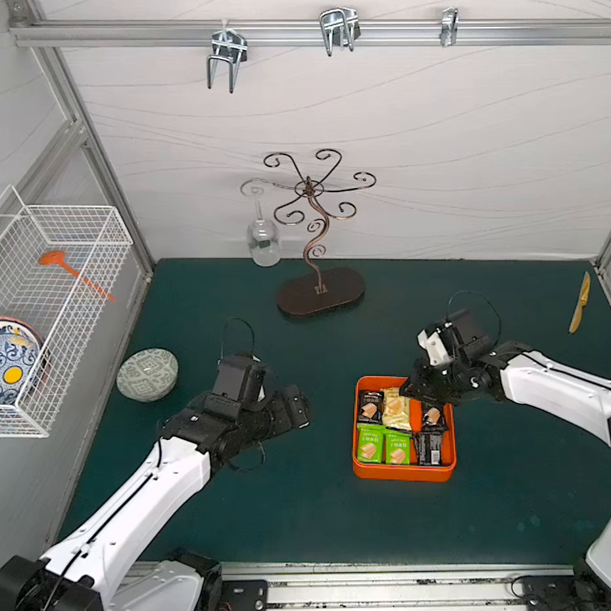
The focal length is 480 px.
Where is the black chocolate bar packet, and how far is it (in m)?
(429, 439), 0.900 m
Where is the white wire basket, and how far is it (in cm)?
(2, 341), 63.3 cm
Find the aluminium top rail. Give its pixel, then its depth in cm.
(21, 31), 78.6 cm
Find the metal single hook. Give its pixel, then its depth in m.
(448, 33), 0.795 m
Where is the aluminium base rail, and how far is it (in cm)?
(304, 600), 76.2 cm
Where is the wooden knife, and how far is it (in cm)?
(575, 326), 110.3 cm
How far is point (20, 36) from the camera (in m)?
0.797
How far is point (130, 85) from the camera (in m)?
0.908
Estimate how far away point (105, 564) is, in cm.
42.8
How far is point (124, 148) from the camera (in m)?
1.005
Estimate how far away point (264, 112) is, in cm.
95.6
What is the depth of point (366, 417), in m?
0.930
